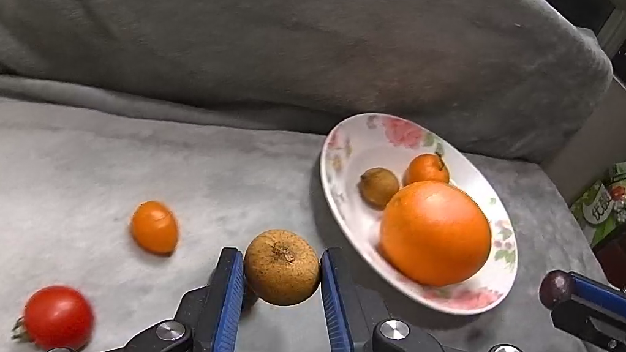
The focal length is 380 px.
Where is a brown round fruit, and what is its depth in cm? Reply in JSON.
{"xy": [282, 267], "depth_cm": 11.9}
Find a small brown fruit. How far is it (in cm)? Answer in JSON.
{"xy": [377, 187], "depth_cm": 26.3}
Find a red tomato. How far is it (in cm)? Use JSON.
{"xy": [57, 317], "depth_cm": 12.7}
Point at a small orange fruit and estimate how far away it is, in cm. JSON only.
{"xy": [154, 227], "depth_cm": 18.4}
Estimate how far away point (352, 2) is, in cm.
22.3
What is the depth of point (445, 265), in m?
0.202
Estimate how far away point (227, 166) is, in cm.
25.3
